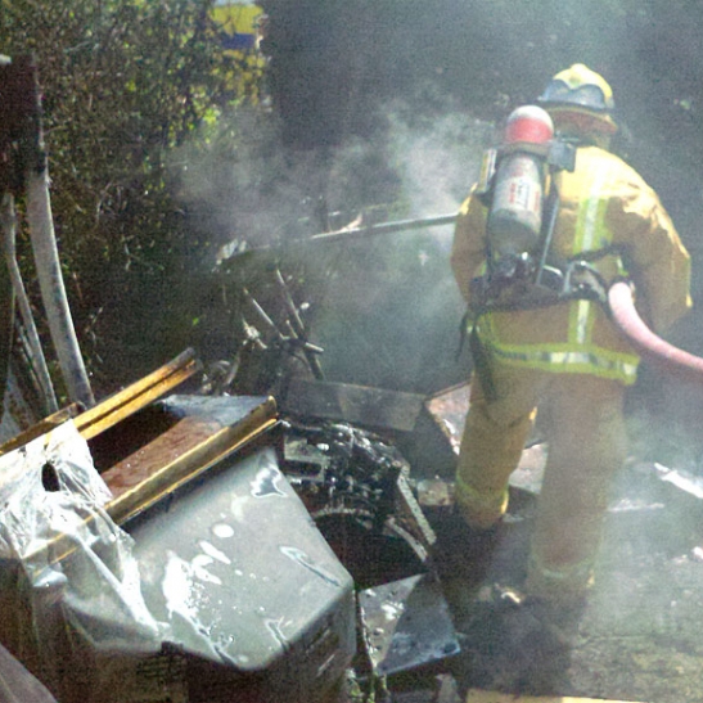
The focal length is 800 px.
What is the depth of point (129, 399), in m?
2.498
